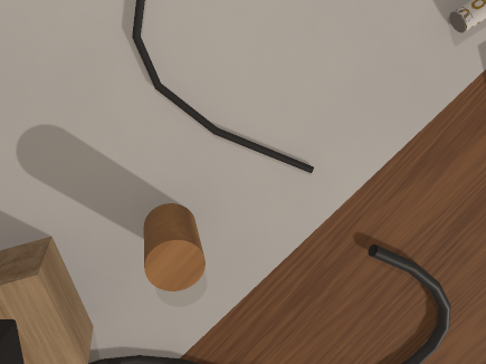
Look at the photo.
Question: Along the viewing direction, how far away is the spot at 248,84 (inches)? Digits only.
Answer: 7.3

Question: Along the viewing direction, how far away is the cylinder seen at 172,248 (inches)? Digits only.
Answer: 6.7

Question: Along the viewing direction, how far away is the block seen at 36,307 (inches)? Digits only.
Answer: 6.8

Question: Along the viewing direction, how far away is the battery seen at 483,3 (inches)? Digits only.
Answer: 7.2

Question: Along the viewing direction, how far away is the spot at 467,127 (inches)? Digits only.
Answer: 8.6

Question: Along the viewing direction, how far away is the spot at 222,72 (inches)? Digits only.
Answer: 7.1

